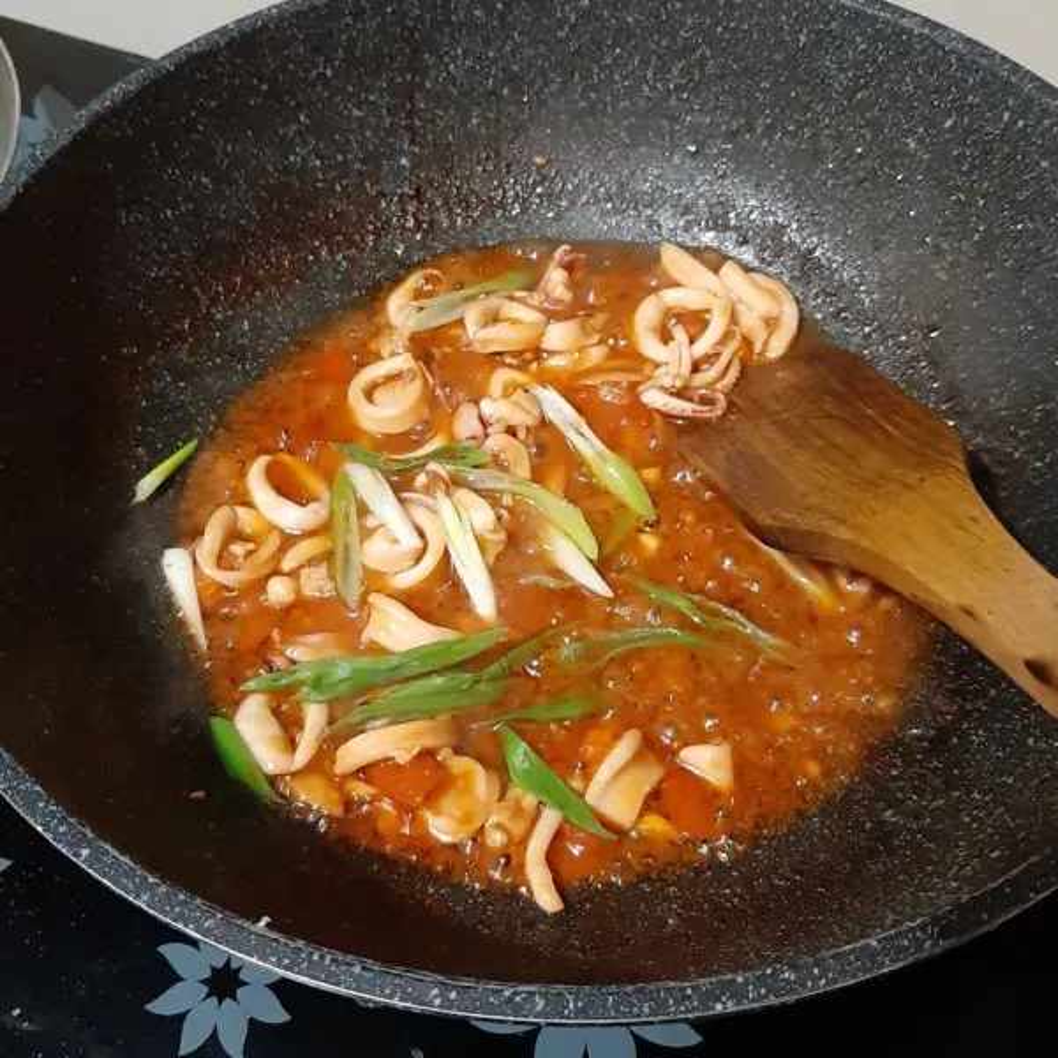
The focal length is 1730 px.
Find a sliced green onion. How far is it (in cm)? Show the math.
Location: (374, 667)
Opposite edges: (240, 688), (505, 632)
Span in the image = sqrt((505 - 240)^2 + (688 - 632)^2) = 271 px
Actual span ≈ 7.4 cm
Distance from the camera = focal length * actual span / span in the image = 1730 * 7.4 / 271 = 47.2 cm
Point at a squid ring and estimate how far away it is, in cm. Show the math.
Location: (247, 531)
Opposite edges: (196, 558), (279, 533)
Span in the image = sqrt((279 - 196)^2 + (558 - 533)^2) = 87 px
Actual span ≈ 2.5 cm
Distance from the camera = focal length * actual span / span in the image = 1730 * 2.5 / 87 = 49.7 cm
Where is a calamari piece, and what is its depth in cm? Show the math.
Location: (395, 743)
Opposite edges: (335, 759), (455, 729)
Span in the image = sqrt((455 - 335)^2 + (759 - 729)^2) = 124 px
Actual span ≈ 3.3 cm
Distance from the camera = focal length * actual span / span in the image = 1730 * 3.3 / 124 = 46.0 cm
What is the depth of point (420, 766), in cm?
46.8
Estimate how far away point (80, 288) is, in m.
0.506
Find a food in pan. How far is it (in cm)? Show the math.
Location: (526, 577)
Opposite edges: (224, 424), (859, 757)
Span in the image = sqrt((859 - 224)^2 + (757 - 424)^2) = 717 px
Actual span ≈ 20.7 cm
Distance from the camera = focal length * actual span / span in the image = 1730 * 20.7 / 717 = 49.9 cm
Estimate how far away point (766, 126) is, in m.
0.557
